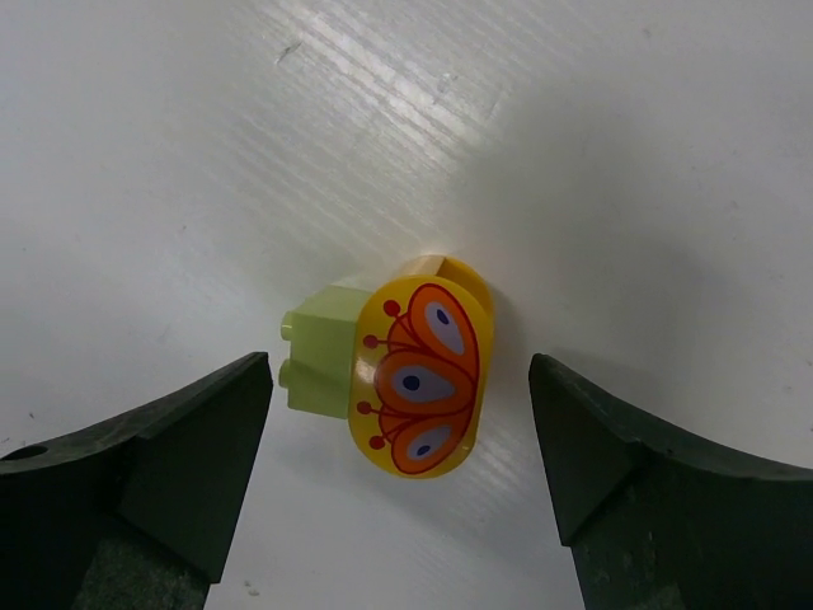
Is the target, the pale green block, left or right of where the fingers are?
Left.
